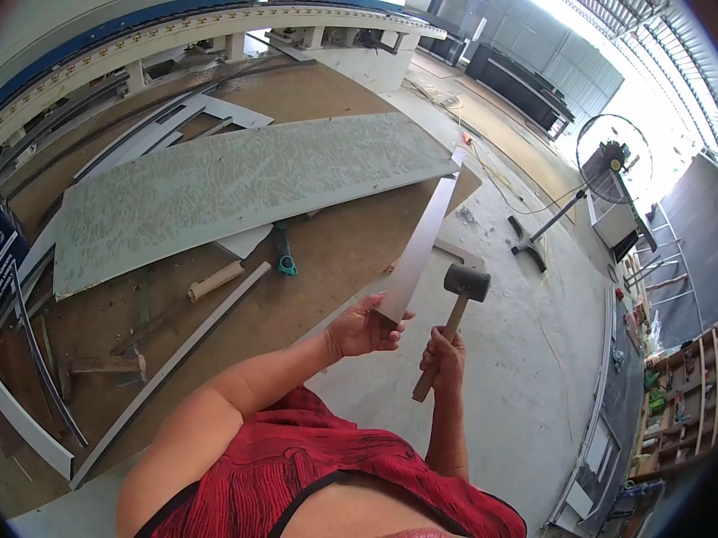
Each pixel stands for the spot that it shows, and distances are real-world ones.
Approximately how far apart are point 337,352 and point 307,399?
22.9 cm

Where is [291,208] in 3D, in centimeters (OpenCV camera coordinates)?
(-15.1, -13.6, 59.4)

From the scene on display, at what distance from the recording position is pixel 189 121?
26.83 inches

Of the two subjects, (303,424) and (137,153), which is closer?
(303,424)

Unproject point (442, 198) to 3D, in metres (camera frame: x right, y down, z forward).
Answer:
(0.227, -0.186, 0.704)

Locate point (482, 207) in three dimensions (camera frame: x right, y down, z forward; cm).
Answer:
(95.8, -45.6, 193.3)

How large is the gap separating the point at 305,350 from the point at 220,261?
0.284 meters

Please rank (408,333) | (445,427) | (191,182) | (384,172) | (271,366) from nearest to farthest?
1. (271,366)
2. (445,427)
3. (191,182)
4. (384,172)
5. (408,333)

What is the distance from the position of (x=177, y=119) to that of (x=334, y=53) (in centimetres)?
125.4

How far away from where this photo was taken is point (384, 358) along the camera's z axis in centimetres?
115.3

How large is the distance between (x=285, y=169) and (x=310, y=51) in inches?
49.57

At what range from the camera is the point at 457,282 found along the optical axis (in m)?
0.490

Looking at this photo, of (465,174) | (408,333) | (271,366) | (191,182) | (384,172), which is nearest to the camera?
(271,366)

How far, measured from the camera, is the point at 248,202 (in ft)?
1.849

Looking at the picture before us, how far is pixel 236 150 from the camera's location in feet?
2.086

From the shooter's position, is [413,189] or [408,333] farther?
[408,333]

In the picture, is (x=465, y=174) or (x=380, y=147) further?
(x=465, y=174)

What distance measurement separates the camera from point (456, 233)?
1653mm

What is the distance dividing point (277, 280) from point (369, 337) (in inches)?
9.16

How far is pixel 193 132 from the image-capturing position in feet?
2.154

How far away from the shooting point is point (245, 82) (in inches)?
34.35

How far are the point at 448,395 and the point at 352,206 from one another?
490 mm

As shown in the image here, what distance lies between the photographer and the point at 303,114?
0.865 m
